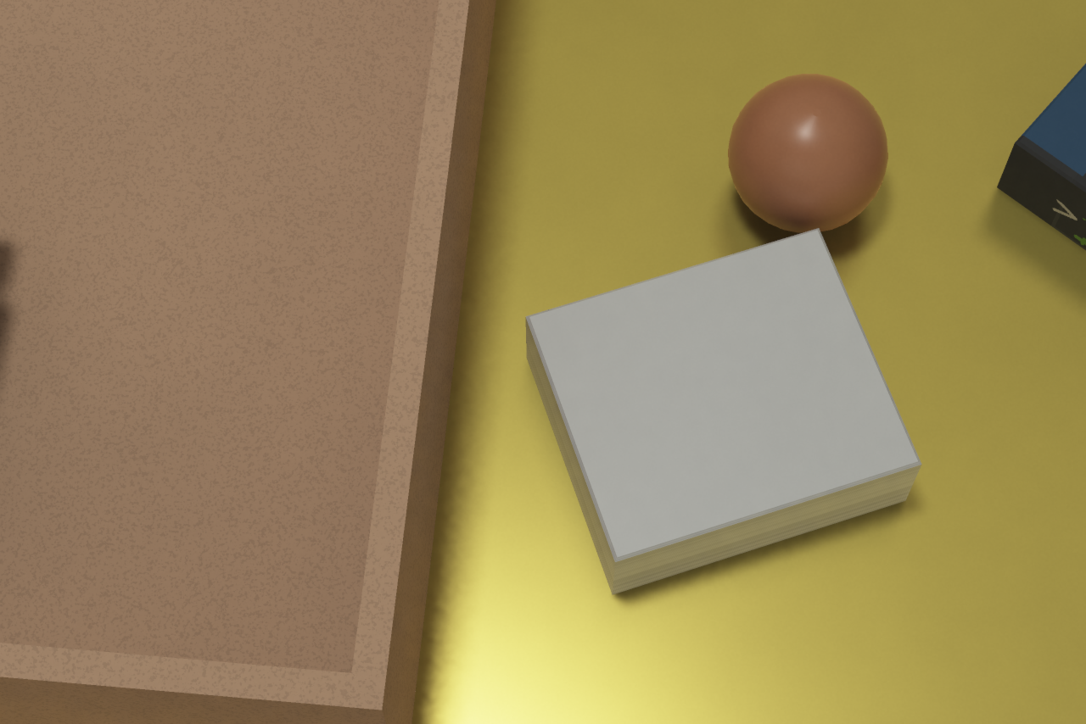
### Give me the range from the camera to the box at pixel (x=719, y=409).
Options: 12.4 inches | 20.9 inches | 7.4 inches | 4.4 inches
20.9 inches

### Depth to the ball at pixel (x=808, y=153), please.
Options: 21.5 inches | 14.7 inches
21.5 inches

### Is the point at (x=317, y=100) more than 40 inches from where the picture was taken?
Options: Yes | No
No

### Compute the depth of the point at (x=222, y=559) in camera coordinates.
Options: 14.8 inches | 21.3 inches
21.3 inches

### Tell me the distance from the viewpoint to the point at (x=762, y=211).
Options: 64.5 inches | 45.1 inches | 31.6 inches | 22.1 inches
22.1 inches

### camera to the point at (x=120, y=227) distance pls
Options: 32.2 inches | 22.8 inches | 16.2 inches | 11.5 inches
22.8 inches

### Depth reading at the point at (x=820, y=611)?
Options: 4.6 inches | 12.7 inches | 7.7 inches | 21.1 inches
21.1 inches

